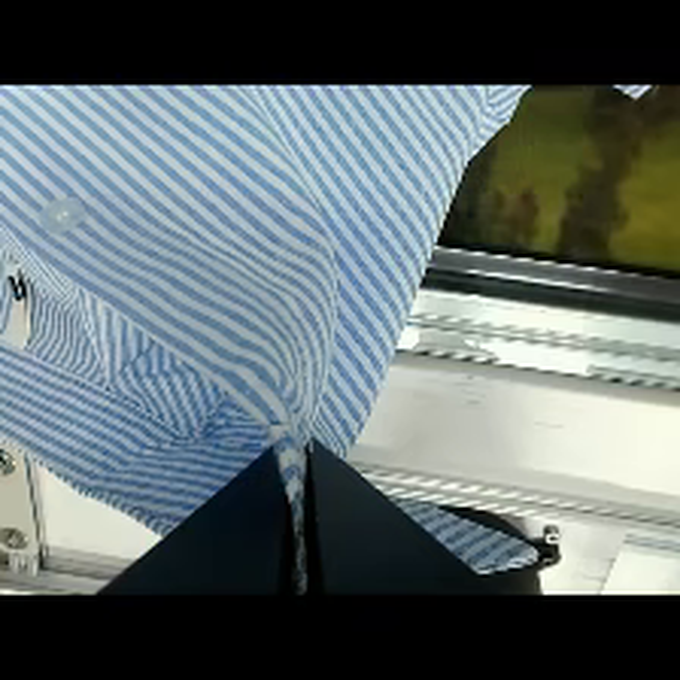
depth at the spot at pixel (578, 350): 37.4 centimeters
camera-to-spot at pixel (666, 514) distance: 41.6 centimeters
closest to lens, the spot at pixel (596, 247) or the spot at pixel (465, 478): the spot at pixel (596, 247)
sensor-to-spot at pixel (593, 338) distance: 37.0 centimeters
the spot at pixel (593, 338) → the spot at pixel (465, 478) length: 11.2 centimeters
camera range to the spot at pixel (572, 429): 39.7 centimeters
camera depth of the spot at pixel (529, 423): 40.0 centimeters
